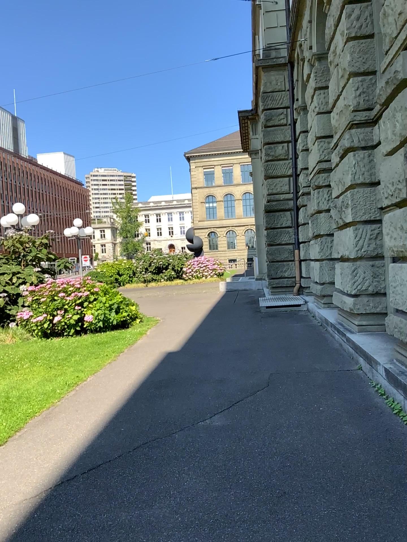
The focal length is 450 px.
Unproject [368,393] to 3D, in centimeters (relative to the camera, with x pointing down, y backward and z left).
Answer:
(127, -446, -164)

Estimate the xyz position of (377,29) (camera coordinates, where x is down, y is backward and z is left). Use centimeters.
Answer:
(-247, -474, -183)

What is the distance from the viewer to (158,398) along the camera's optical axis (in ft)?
15.8

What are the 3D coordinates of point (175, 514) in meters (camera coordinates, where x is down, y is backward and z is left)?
(1.46, -2.64, 0.16)

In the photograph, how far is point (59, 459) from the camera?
350 cm

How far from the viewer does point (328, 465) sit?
309cm

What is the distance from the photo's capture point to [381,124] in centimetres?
452

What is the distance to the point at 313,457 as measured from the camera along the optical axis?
127 inches

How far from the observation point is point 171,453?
347 cm

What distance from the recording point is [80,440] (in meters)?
3.84

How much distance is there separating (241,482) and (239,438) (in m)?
0.71

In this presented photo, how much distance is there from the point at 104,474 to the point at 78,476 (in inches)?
7.1

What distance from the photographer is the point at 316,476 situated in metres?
2.96

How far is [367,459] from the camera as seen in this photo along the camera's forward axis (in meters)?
3.14
